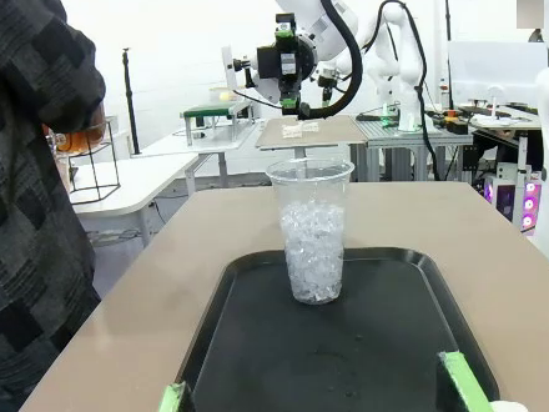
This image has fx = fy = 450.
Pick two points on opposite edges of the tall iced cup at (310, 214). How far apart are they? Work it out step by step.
Physical size ~ 16.0 cm
Endpoints: (310, 159), (310, 304)
Size in the image = 304 - 159 = 145 px
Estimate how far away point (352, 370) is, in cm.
39.0
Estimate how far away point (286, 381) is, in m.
0.382
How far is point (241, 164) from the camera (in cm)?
374.7
